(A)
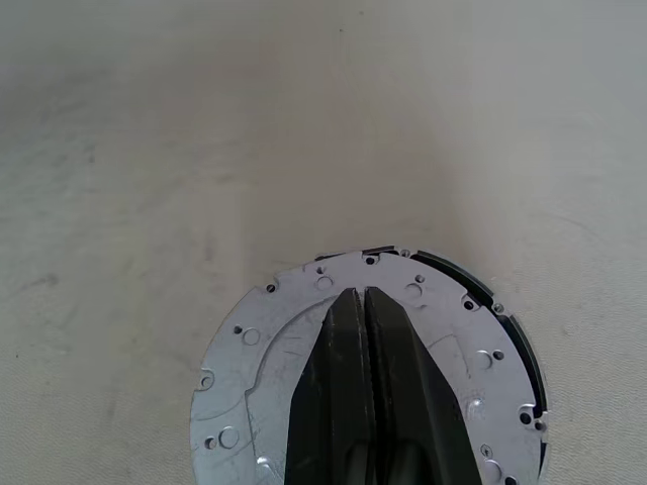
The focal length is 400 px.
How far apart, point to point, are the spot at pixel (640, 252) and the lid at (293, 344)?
10.9 centimetres
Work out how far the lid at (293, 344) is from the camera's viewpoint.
10.4 centimetres
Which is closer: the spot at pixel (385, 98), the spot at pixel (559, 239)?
the spot at pixel (559, 239)
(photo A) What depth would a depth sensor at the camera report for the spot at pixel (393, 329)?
8.5 centimetres
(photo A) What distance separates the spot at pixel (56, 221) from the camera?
15.8 centimetres
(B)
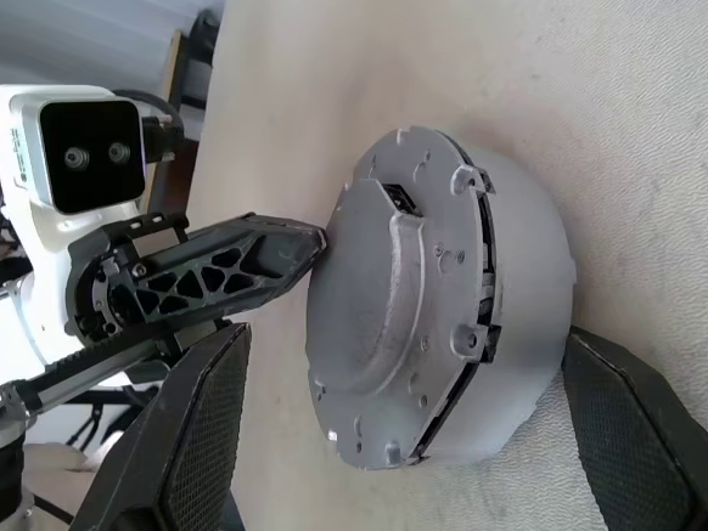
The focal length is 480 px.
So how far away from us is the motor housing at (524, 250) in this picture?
9.4 centimetres
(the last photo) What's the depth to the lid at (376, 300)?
11.1 centimetres
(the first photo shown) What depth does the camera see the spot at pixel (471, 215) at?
13.4 centimetres
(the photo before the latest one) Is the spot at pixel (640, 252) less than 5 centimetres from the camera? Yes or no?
no
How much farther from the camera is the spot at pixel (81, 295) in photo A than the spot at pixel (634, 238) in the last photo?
4.2 centimetres
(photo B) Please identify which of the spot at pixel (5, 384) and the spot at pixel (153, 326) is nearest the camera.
the spot at pixel (5, 384)
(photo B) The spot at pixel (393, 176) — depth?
12.6 centimetres
